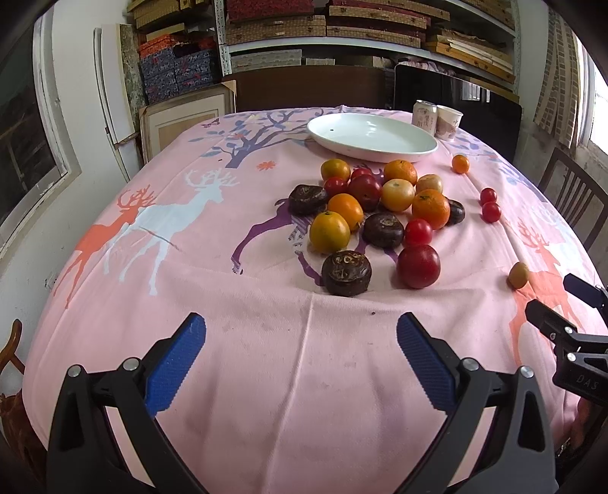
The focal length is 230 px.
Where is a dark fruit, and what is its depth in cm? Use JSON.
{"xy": [345, 272], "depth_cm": 17.7}
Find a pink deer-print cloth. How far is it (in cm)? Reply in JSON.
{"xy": [227, 304], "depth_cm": 18.1}
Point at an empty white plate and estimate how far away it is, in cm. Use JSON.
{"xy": [370, 137], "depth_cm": 44.0}
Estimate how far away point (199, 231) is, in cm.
24.9
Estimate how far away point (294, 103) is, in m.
1.092
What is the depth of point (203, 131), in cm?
54.7
